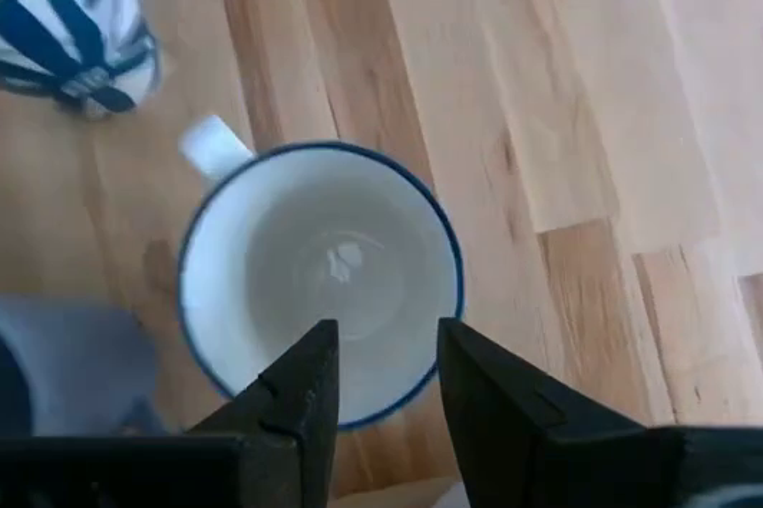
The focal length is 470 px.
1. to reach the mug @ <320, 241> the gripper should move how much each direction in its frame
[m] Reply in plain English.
The end effector reaches the mug @ <320, 241> with its fingertips after moving 0.020 m left, 0.006 m up and 0.052 m forward.
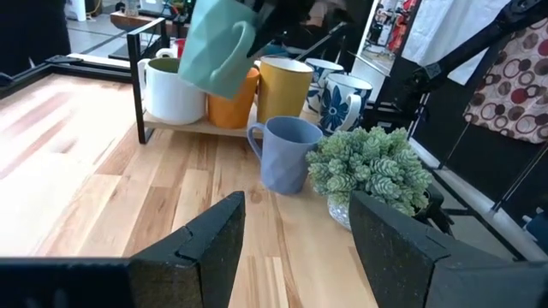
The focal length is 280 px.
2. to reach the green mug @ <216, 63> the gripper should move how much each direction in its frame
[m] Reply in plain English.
The end effector reaches the green mug @ <216, 63> with its fingertips after moving 0.076 m left, 0.048 m up and 0.221 m forward.
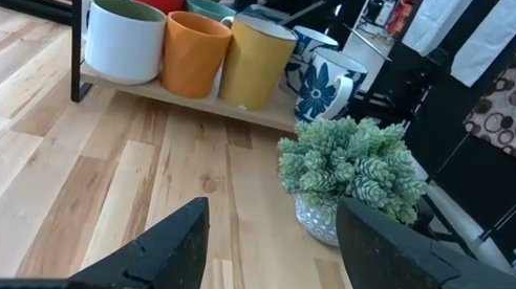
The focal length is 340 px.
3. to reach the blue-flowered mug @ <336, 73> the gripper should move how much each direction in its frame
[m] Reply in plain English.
The end effector reaches the blue-flowered mug @ <336, 73> with its fingertips after moving 0.113 m right, 0.001 m up and 0.386 m forward.
